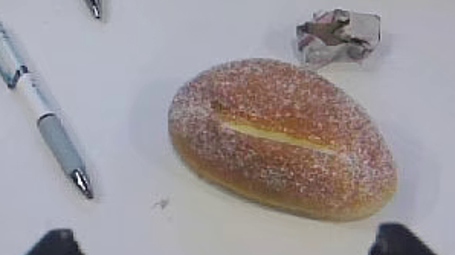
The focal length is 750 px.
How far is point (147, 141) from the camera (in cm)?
40.0
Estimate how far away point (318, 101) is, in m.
0.337
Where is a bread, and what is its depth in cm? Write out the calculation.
Location: (269, 130)
Edges: (173, 101), (395, 171)
Size in pixels = sqrt((395 - 173)^2 + (171 - 101)^2) = 233 px
Real size: about 11.1 cm
Depth = focal length * real size / size in pixels = 750 * 11.1 / 233 = 35.7 cm
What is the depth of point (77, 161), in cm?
38.3
